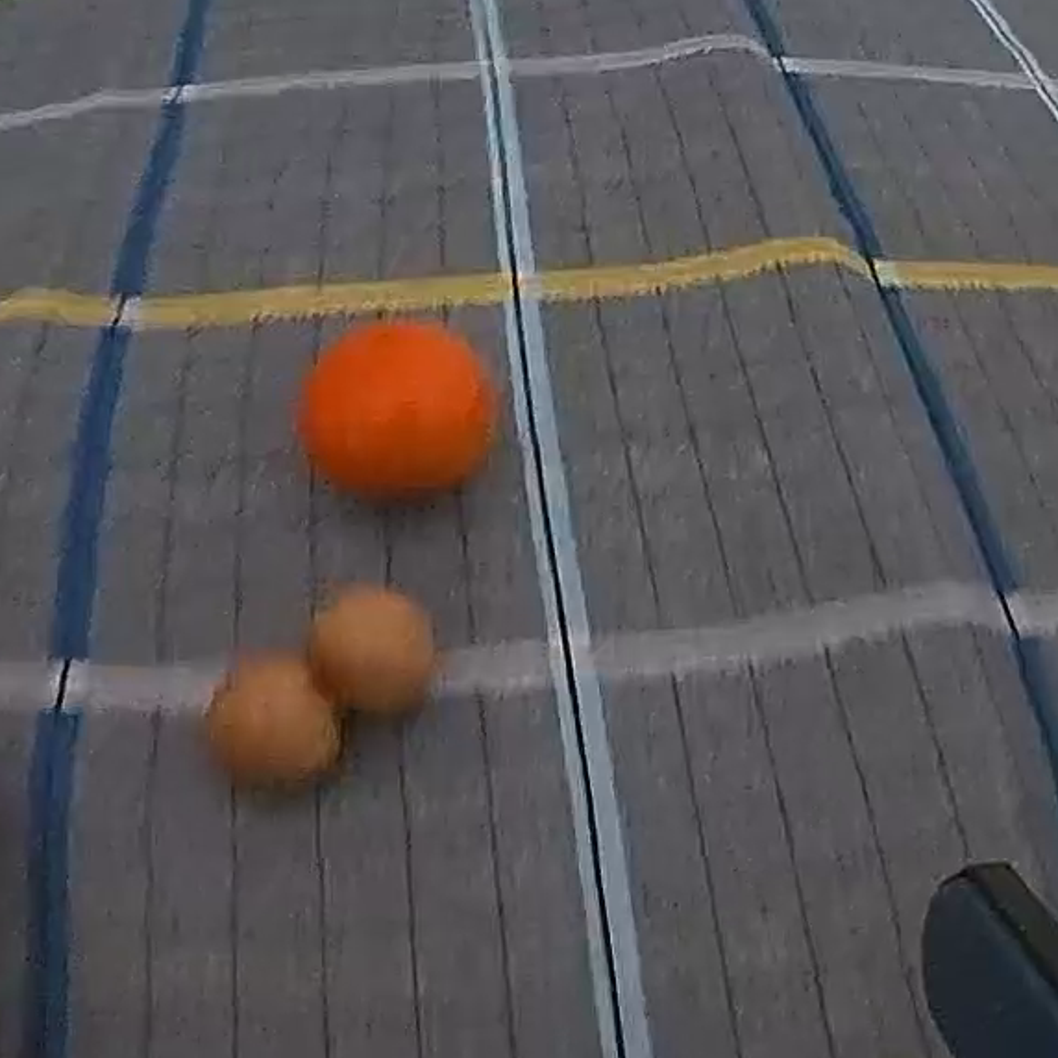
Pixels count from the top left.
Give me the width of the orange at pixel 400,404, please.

From the image, the width of the orange at pixel 400,404 is estimated at 4.1 cm.

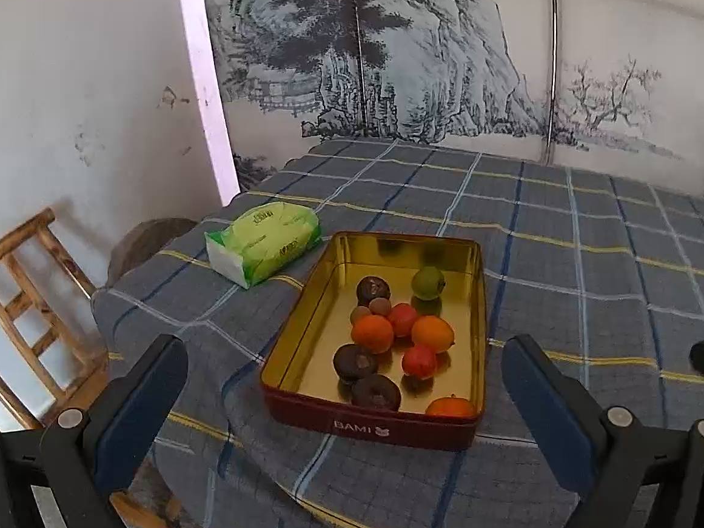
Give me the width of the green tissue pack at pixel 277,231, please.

From the image, the width of the green tissue pack at pixel 277,231 is estimated at 8.4 cm.

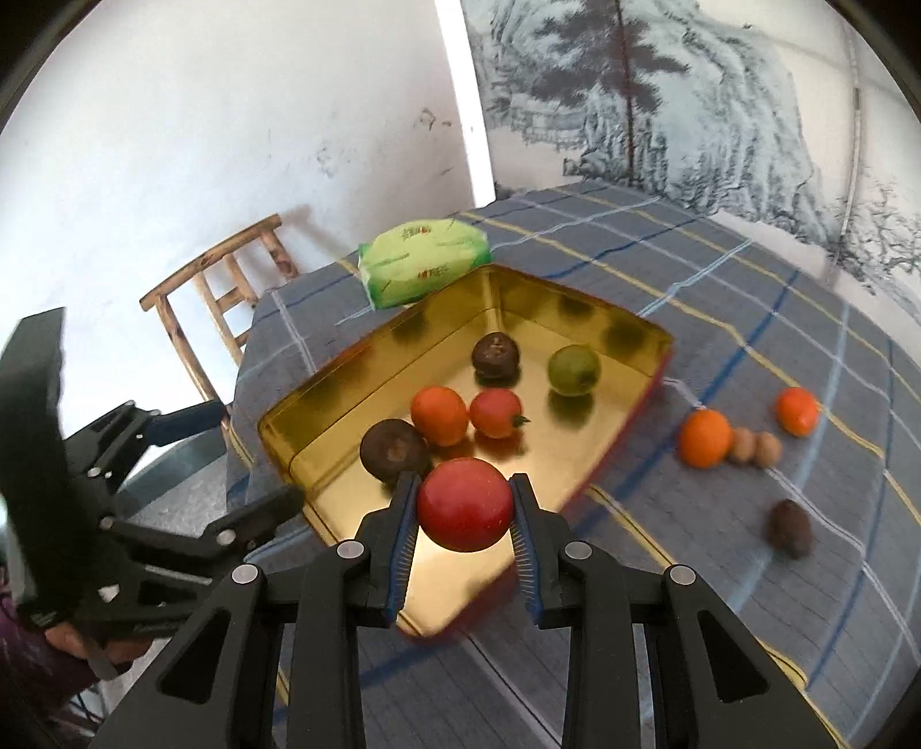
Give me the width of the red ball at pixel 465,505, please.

From the image, the width of the red ball at pixel 465,505 is estimated at 2.9 cm.

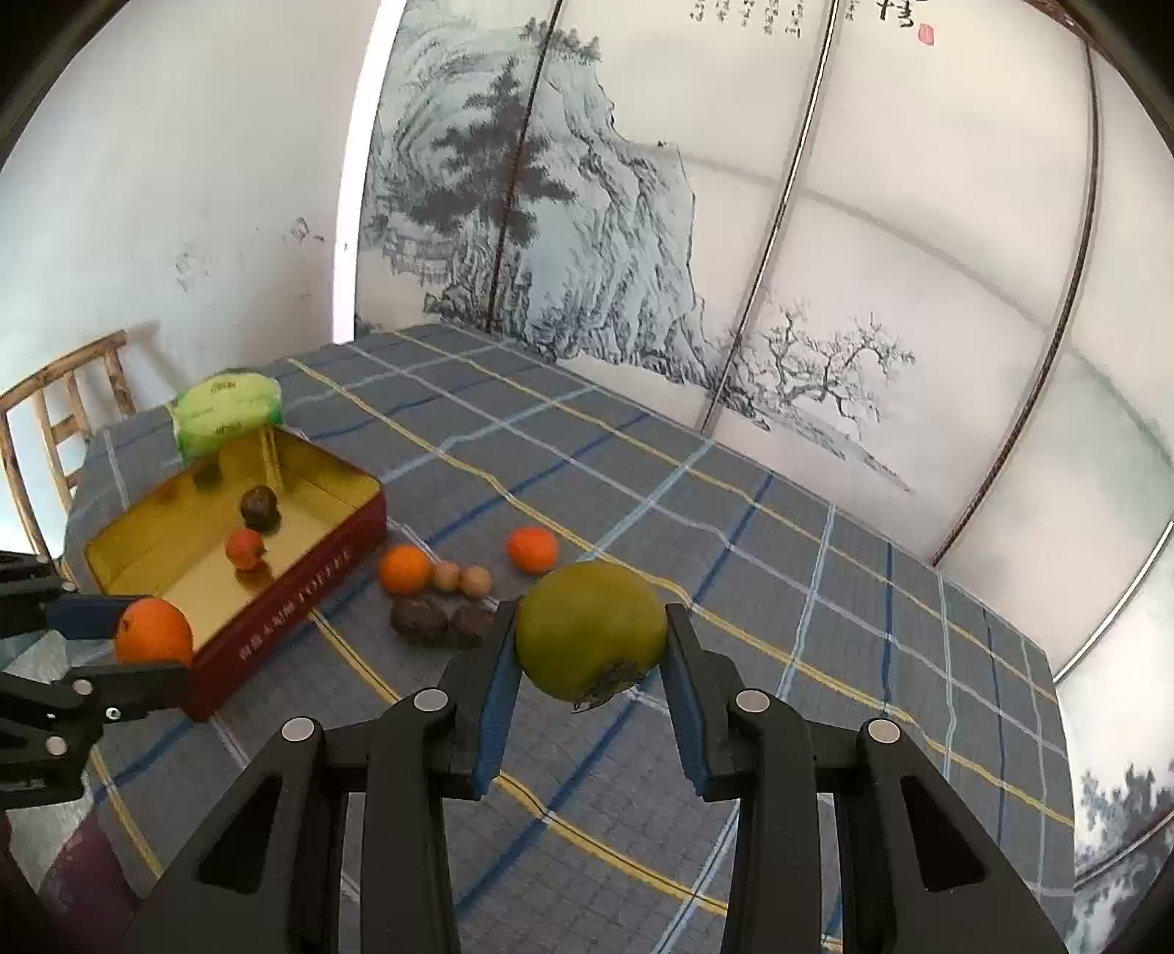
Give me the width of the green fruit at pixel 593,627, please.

From the image, the width of the green fruit at pixel 593,627 is estimated at 3.7 cm.

